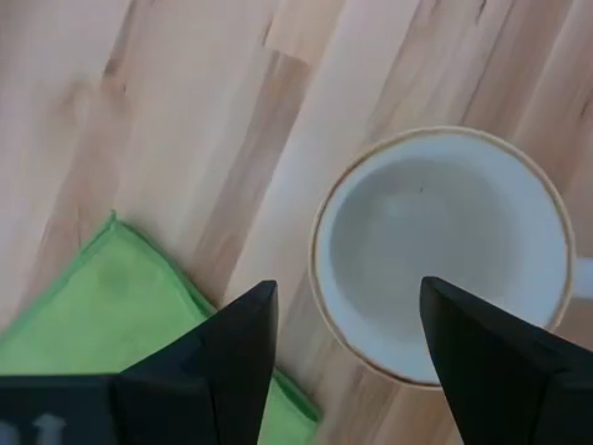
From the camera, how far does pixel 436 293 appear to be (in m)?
0.09

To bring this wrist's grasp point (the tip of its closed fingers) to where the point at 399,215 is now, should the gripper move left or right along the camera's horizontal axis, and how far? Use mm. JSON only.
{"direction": "right", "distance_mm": 53}

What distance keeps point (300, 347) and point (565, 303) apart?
0.551 feet

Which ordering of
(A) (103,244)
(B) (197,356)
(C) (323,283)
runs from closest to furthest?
(B) (197,356) → (C) (323,283) → (A) (103,244)

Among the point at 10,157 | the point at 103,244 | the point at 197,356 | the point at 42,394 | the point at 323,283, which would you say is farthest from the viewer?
the point at 10,157

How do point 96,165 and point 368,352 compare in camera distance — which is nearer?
point 368,352

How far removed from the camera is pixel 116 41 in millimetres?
270

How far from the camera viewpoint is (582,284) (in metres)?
0.25

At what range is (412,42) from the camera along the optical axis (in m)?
0.25

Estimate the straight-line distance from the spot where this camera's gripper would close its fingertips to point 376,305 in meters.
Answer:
0.16

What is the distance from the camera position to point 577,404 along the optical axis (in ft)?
0.17

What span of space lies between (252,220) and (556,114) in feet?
0.67

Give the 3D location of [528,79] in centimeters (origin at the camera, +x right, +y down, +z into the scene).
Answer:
(14.6, -9.0, 24.5)

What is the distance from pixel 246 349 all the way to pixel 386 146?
9.4cm

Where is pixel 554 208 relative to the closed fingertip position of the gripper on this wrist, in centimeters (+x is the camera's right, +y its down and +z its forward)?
(7.6, -2.5, 2.7)

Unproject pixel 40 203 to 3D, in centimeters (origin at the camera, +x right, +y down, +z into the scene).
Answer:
(-17.6, -1.3, 27.9)

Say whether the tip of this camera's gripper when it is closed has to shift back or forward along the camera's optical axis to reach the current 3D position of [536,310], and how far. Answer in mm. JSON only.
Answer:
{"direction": "forward", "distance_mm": 33}

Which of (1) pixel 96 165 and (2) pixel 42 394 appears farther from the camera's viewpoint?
(1) pixel 96 165

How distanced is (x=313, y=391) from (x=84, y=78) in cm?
26.0

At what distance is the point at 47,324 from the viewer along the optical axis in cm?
26.7

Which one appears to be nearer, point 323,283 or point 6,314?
point 323,283

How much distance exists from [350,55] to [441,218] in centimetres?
12.0

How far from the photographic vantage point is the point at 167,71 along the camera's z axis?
0.27 metres

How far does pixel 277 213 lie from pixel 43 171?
163mm

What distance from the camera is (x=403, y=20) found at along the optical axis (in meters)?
0.25

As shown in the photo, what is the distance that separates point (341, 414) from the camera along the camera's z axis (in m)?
0.26

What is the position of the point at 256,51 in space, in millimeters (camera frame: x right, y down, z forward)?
(-26, -111, 261)
